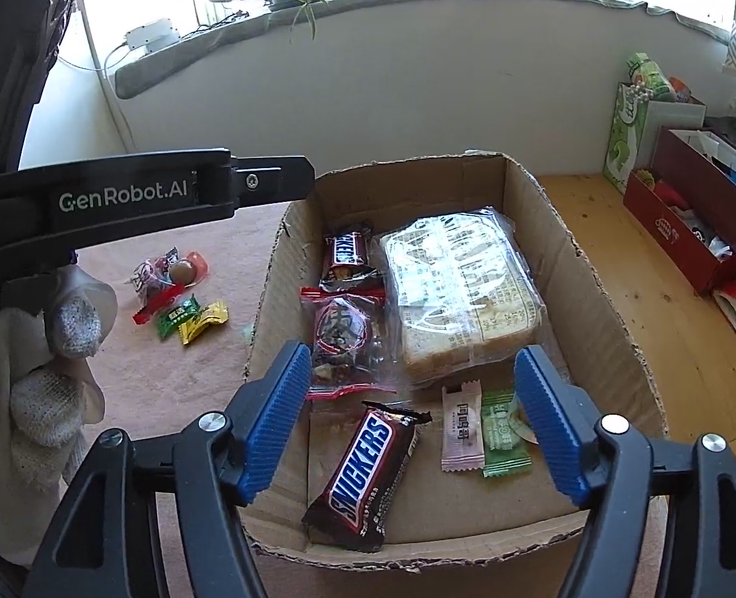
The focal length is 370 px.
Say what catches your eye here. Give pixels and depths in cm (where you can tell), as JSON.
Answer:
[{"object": "pink sachet", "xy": [462, 437], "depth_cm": 17.4}, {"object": "red-edged clear packet", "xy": [342, 337]}, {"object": "green sachet", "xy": [506, 440], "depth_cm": 16.7}, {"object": "box", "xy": [601, 295], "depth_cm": 15.7}]

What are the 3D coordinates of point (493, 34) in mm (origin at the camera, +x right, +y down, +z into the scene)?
(225, -490, 536)

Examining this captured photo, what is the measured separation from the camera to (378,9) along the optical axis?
0.519 meters

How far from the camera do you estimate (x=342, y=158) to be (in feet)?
2.451

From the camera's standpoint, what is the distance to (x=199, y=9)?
99.4cm

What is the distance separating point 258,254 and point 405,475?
23.1cm

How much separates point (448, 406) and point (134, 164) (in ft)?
0.580

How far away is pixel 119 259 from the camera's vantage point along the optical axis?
373 mm

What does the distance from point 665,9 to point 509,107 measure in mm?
453

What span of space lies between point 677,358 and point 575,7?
2.175ft

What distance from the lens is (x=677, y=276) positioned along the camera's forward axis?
49.6 centimetres

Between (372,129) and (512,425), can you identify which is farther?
(372,129)

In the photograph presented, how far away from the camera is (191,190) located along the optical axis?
78mm

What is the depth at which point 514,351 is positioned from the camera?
7.26 inches

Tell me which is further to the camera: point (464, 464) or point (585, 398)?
point (464, 464)

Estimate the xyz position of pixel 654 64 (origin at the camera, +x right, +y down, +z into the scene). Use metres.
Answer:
(0.570, -0.459, 0.466)

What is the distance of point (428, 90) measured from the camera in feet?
2.077

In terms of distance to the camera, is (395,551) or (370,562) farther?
(395,551)
